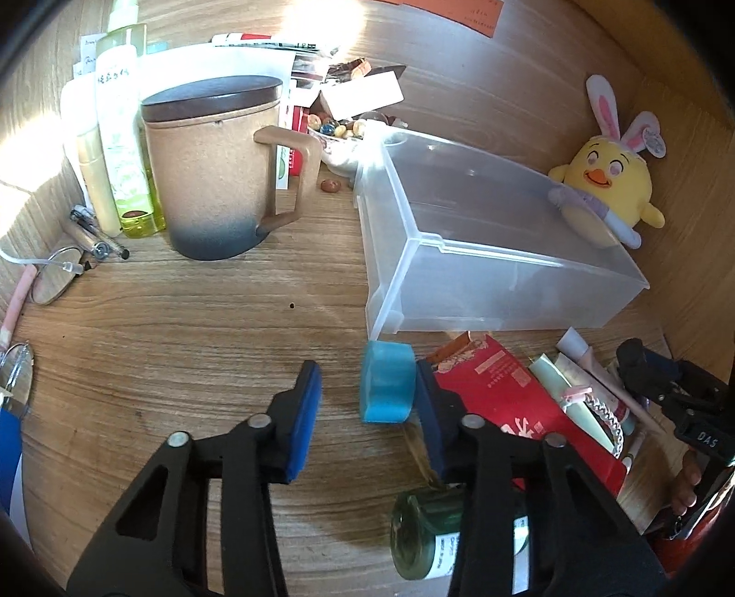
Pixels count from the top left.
Could you check if the surface at (330, 448) is closer to the camera than 20 cm? Yes.
depth of the surface at (506, 388)
Use cm. 12.2 cm.
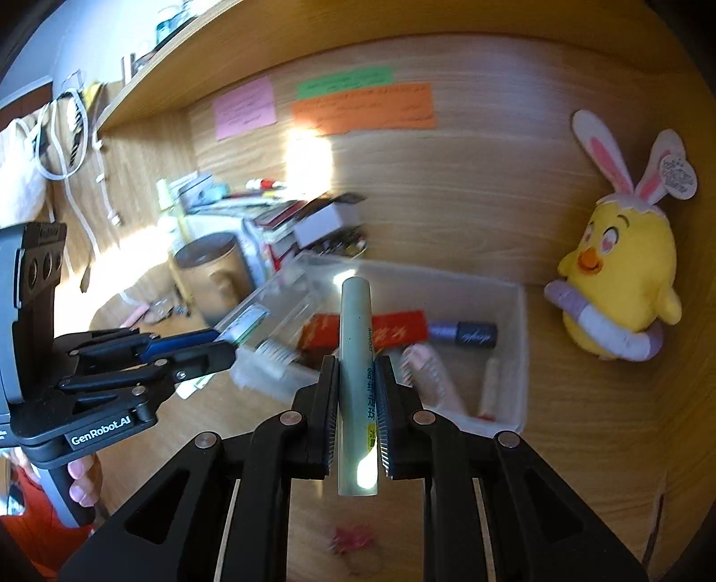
Could you check if the surface at (262, 378) is closer to the camera than 50 cm? Yes.
depth of the surface at (488, 405)
Use cm. 20.4 cm.
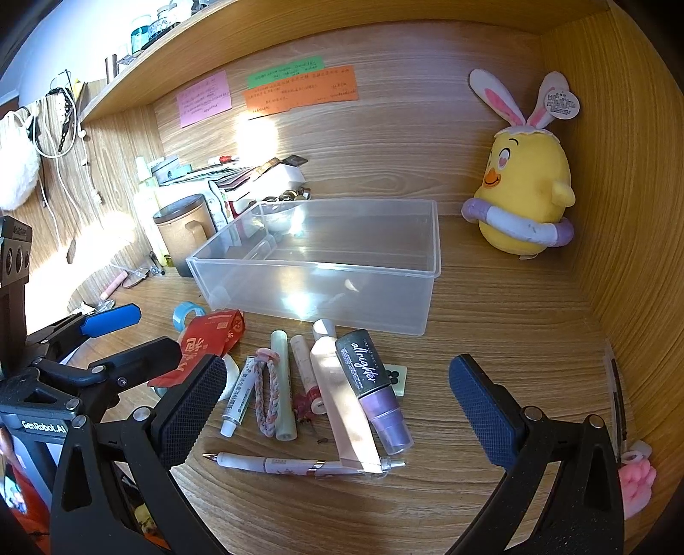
Could you check if the surface at (176, 327) is closer to the camera than 50 cm? Yes.
depth of the surface at (293, 357)
Use cm. 23.2 cm.
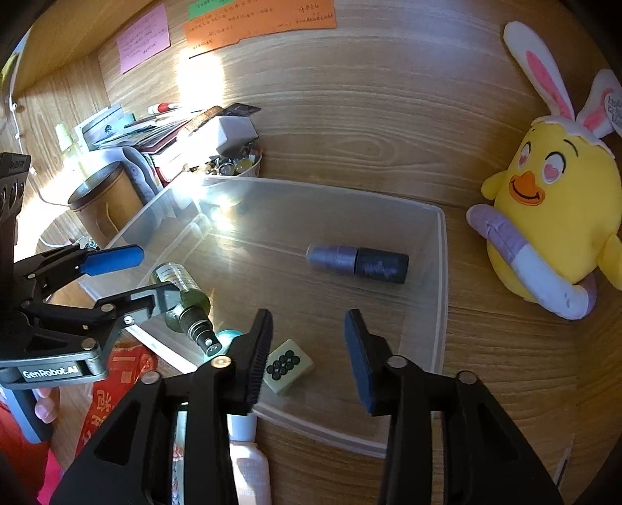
Could you check if the surface at (353, 166) is closer to the camera than 17 cm? No.
depth of the surface at (343, 277)
Use cm. 21.2 cm.
